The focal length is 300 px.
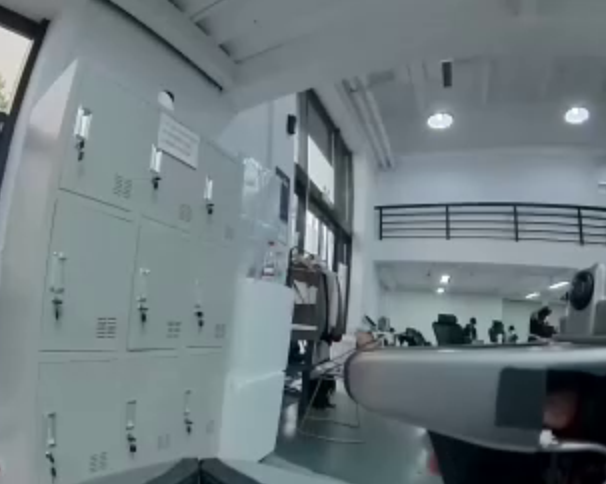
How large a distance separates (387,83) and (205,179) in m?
5.42

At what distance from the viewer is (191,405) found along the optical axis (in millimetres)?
1034

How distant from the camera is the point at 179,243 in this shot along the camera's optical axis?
1.05 m

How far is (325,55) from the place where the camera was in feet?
6.29

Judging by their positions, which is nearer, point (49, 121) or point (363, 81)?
point (49, 121)

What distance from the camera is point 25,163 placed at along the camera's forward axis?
2.435 ft

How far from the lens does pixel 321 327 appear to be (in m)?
3.02

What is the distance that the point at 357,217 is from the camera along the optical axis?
6.77 metres

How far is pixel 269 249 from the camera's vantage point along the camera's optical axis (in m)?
1.70

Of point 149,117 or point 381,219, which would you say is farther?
point 381,219

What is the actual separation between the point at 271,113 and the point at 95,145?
2.32 meters

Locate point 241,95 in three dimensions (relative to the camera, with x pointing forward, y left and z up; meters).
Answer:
(2.167, 0.389, 1.080)

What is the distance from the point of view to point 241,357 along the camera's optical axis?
4.356 feet

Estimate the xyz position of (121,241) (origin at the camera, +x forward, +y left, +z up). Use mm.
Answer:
(811, 540, 23)

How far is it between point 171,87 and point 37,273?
60.21 inches

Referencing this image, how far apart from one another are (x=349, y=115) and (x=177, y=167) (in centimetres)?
536.0

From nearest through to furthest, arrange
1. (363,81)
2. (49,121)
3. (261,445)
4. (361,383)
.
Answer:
(361,383), (49,121), (261,445), (363,81)

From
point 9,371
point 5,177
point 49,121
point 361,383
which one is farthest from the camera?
point 5,177

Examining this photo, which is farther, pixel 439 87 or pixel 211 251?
pixel 439 87

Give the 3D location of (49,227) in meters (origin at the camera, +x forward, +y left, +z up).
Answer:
(0.597, 0.627, 0.072)

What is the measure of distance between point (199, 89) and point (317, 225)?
3064 mm

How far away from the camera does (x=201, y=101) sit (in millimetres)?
1935

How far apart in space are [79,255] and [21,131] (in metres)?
0.88
